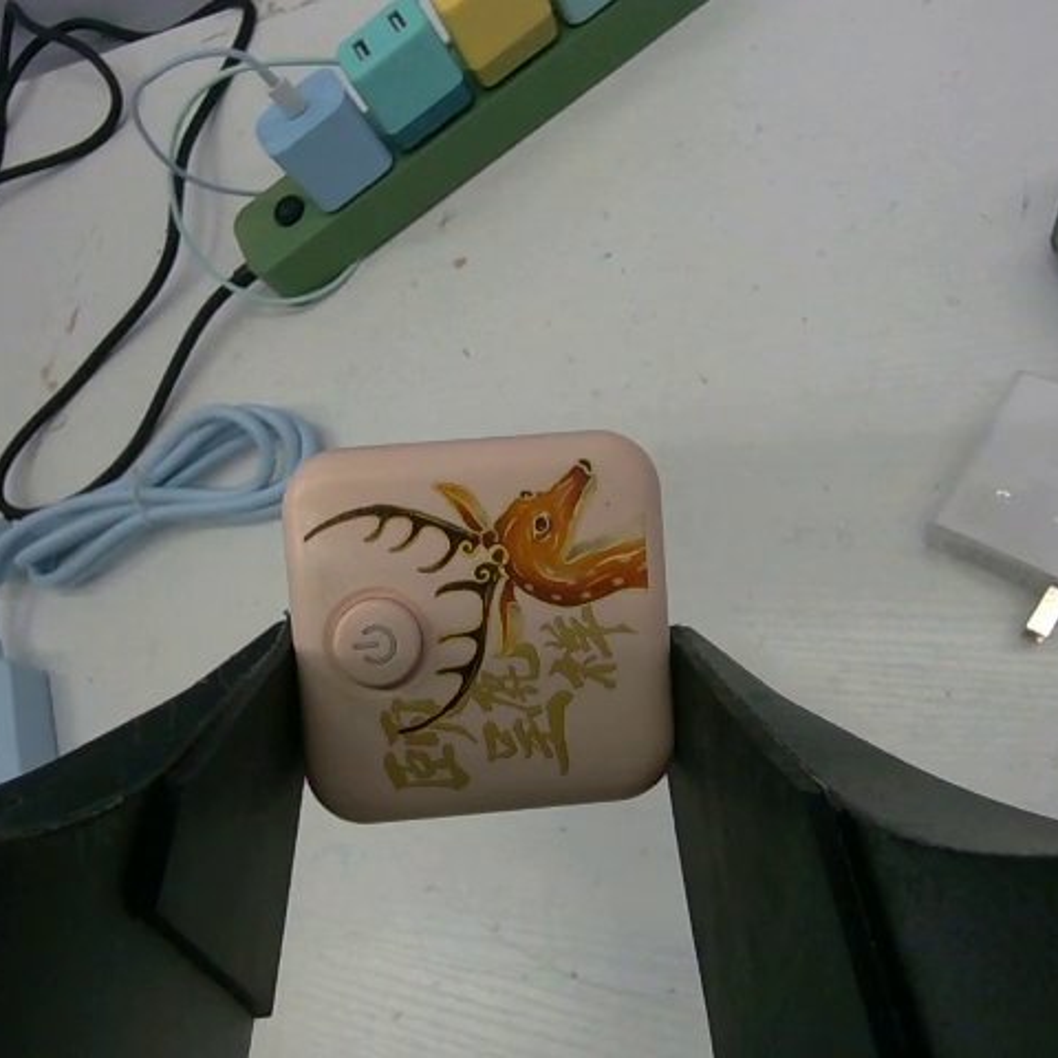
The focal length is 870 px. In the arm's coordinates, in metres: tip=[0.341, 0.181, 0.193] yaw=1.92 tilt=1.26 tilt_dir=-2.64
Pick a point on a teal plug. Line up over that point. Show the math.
Teal plug: at (400, 65)
Where the gripper would land: (490, 647)
Error right in the image: about -0.086 m
Error up in the image: about 0.267 m
Image right, in the arm's axes = (cos(yaw), sin(yaw)) = (cos(1.92), sin(1.92)) = (-0.342, 0.940)
Image up, in the arm's axes = (-sin(yaw), cos(yaw)) = (-0.940, -0.342)
Move = error right * image right + error up * image up = -0.086 * (-0.342, 0.940) + 0.267 * (-0.940, -0.342) = (-0.222, -0.172) m
Goal = tip + move = (0.341, 0.181) + (-0.222, -0.172) = (0.119, 0.009) m
Length of the move = sqrt((-0.222)^2 + (-0.172)^2) = 0.281 m
Already lined up (within 0.02 m)? 0.281 >= 0.02, so no
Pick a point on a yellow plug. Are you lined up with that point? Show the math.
Yellow plug: at (497, 34)
Where the gripper would land: (490, 647)
Error right in the image: about -0.050 m
Error up in the image: about 0.284 m
Image right, in the arm's axes = (cos(yaw), sin(yaw)) = (cos(1.92), sin(1.92)) = (-0.342, 0.940)
Image up, in the arm's axes = (-sin(yaw), cos(yaw)) = (-0.940, -0.342)
Move = error right * image right + error up * image up = -0.050 * (-0.342, 0.940) + 0.284 * (-0.940, -0.342) = (-0.250, -0.144) m
Goal = tip + move = (0.341, 0.181) + (-0.250, -0.144) = (0.091, 0.037) m
Length of the move = sqrt((-0.250)^2 + (-0.144)^2) = 0.289 m
Lined up (within 0.02 m)? 0.289 >= 0.02, so no
